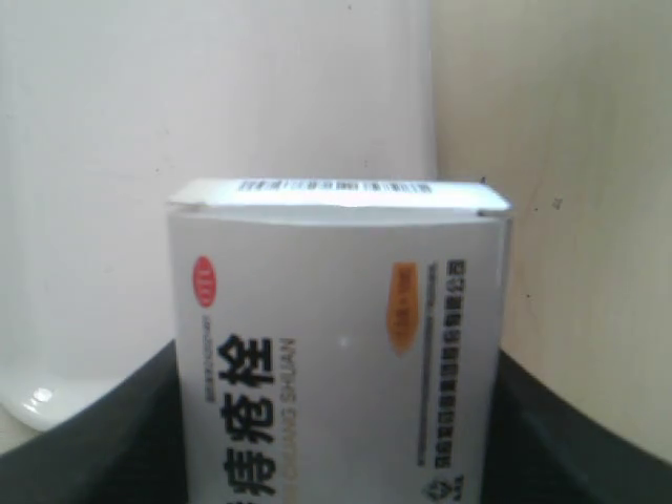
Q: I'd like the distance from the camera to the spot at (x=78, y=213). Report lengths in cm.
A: 22.5
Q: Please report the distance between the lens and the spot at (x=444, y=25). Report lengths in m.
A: 0.212
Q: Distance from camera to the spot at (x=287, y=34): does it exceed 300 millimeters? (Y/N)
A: N.
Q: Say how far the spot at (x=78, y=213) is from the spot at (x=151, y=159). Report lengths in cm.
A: 4.0
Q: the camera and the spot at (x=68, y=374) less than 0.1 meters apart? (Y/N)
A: N.
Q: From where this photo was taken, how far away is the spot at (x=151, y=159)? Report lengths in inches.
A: 8.7
